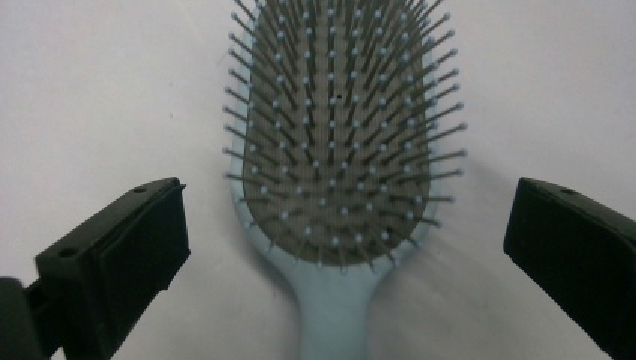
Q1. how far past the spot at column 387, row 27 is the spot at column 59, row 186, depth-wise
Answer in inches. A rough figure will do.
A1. 1 in

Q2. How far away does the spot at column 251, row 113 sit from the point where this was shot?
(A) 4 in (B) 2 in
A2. (A) 4 in

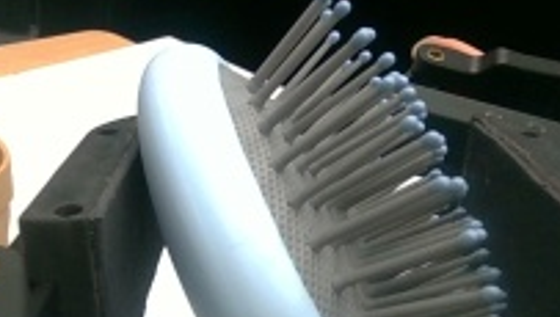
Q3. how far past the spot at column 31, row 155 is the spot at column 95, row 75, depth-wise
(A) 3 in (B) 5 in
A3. (B) 5 in

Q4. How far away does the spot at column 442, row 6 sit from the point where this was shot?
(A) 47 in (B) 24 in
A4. (A) 47 in

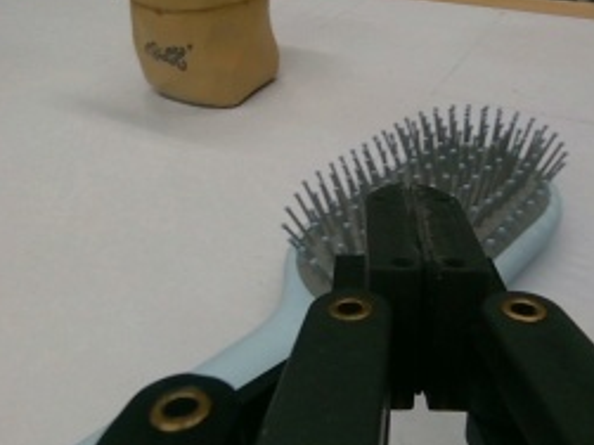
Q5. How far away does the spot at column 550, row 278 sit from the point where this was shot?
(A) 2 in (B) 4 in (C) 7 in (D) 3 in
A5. (C) 7 in

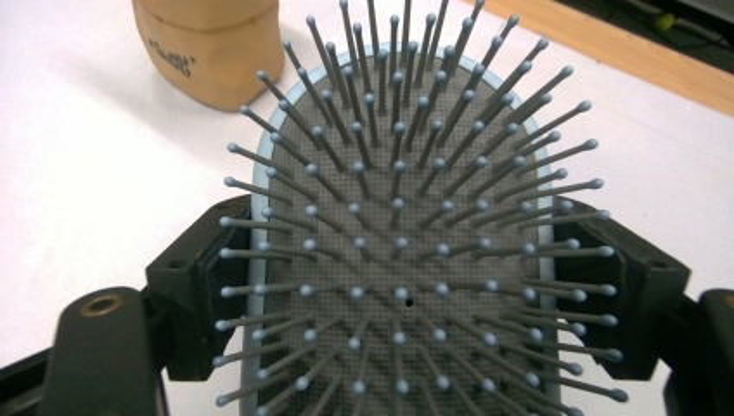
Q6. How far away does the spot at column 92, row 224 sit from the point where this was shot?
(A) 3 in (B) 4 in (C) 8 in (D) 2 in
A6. (C) 8 in

